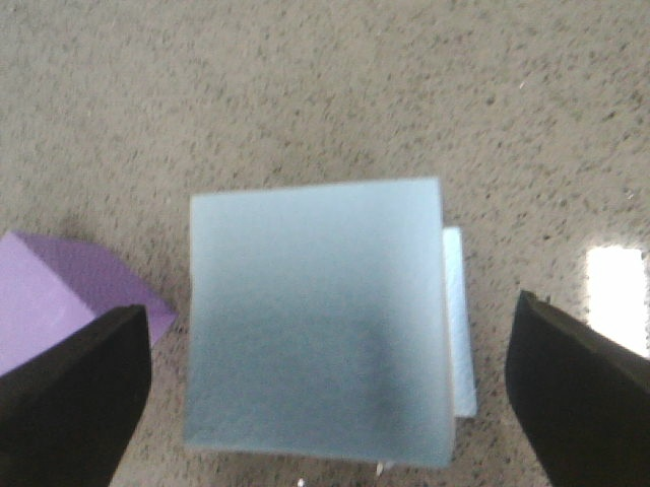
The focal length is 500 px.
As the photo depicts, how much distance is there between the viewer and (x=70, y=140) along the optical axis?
28.9 centimetres

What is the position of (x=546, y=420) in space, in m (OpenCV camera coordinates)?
(0.038, 0.034, 0.086)

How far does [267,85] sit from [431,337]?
196mm

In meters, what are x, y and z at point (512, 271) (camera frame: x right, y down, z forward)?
(0.080, 0.022, 0.215)

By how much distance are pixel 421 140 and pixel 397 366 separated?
0.155 metres

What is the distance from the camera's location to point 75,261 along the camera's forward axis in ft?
0.746

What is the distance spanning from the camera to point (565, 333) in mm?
82

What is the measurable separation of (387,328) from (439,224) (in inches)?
0.94

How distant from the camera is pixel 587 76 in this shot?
22.2 centimetres

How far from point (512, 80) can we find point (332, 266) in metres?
0.167

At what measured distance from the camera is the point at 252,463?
0.745 feet

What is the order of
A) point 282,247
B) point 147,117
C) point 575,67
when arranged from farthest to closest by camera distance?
point 147,117 > point 575,67 > point 282,247

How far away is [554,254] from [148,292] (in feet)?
0.621

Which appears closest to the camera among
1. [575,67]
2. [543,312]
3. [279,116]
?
[543,312]

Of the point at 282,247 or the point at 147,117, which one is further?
the point at 147,117

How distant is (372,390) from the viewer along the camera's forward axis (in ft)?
0.328

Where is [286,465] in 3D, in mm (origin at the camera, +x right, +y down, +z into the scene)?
(-17, 109, 223)

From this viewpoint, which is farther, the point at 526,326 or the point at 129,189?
the point at 129,189

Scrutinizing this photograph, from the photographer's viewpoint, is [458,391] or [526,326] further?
[458,391]

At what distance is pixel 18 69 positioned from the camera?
1.016 ft

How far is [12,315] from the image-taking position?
0.666ft

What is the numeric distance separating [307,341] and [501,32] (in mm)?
194

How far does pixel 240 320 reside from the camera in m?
0.110
